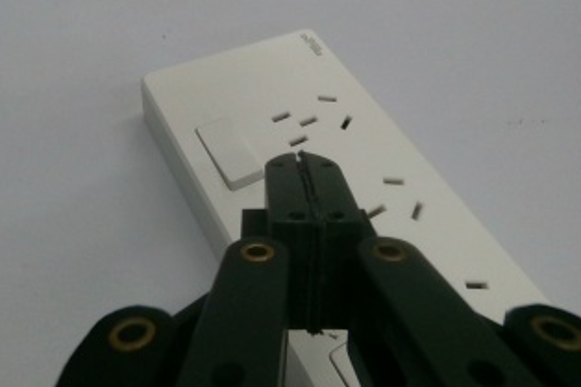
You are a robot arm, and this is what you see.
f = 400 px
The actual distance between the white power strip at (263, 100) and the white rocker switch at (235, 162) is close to 3.3cm.
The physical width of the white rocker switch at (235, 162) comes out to 1.5cm.
